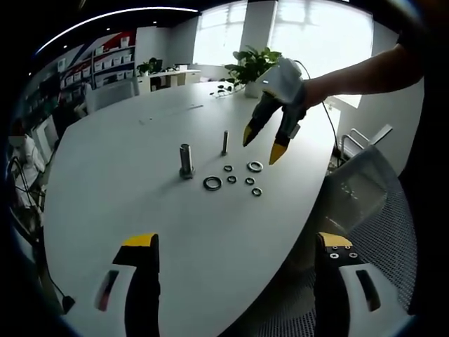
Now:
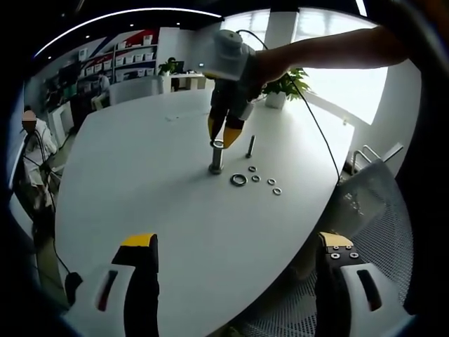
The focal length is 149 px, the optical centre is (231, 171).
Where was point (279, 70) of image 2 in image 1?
moved
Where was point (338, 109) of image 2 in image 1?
hidden
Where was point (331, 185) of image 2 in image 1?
[319, 177]
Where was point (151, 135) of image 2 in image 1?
[124, 142]
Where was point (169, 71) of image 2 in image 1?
[148, 71]
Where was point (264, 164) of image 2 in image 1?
[241, 162]
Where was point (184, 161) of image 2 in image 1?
[155, 167]
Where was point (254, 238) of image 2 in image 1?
[232, 249]
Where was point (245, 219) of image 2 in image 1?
[221, 228]
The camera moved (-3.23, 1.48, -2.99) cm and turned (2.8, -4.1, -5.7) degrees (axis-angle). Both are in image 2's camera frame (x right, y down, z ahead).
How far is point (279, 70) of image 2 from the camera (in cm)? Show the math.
In image 1: it moved, so can't triangulate
Depth ≈ 19.2 cm
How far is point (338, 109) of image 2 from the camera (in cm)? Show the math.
In image 1: hidden, so can't triangulate
Depth ≈ 188.2 cm
